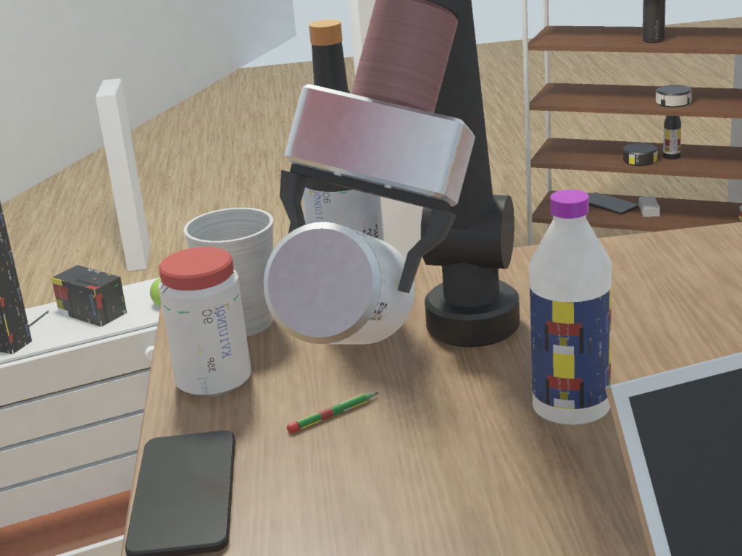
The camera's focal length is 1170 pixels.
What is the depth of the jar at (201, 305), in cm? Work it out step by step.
True size ≈ 13.6 cm
Opposite edges: (193, 247), (214, 395)
Size in the image = √((214 − 193)² + (395 − 247)²) = 149 px
Distance from the camera = focal length × true size / size in the image = 1170 × 13.6 / 149 = 106.8 cm
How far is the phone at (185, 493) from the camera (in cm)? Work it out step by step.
True size ≈ 7.9 cm
Opposite edges: (135, 490), (231, 496)
Size in the image = √((231 − 135)² + (496 − 490)²) = 96 px
Distance from the camera = focal length × true size / size in the image = 1170 × 7.9 / 96 = 96.3 cm
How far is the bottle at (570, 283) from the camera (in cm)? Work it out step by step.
True size ≈ 19.8 cm
Opposite edges: (570, 190), (570, 423)
Size in the image = 423 − 190 = 233 px
Distance from the camera = focal length × true size / size in the image = 1170 × 19.8 / 233 = 99.4 cm
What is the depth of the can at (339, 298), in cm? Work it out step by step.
True size ≈ 7.2 cm
Opposite edges: (339, 224), (339, 344)
Size in the image = 344 − 224 = 120 px
Distance from the camera = focal length × true size / size in the image = 1170 × 7.2 / 120 = 70.2 cm
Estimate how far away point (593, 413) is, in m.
0.98
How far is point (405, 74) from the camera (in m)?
0.73
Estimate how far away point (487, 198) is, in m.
1.07
